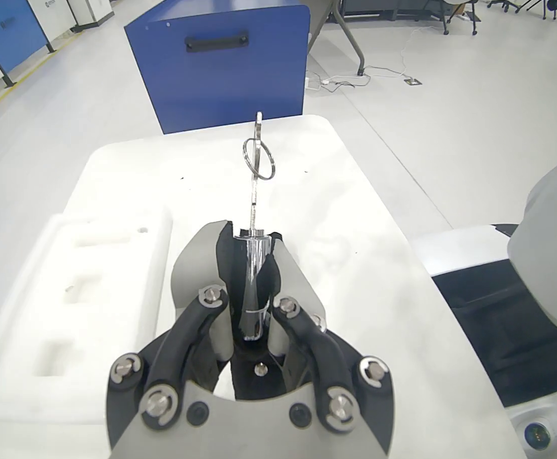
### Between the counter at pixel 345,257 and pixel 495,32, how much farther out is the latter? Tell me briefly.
Pixel 495,32 sits 309.8 centimetres further back.

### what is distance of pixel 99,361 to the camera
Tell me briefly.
Its depth is about 22.9 centimetres.

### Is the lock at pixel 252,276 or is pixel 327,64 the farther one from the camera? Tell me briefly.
The more distant is pixel 327,64.

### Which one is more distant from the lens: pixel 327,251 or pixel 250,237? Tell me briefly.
I'd go with pixel 327,251.

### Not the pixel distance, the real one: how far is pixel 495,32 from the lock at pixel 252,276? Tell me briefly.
My estimate is 533.6 centimetres.

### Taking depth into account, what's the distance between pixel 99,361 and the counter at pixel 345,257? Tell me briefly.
They're about 33.7 centimetres apart.

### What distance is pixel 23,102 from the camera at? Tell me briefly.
227.4 centimetres from the camera.

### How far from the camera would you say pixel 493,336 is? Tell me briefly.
It's roughly 57.5 centimetres from the lens.

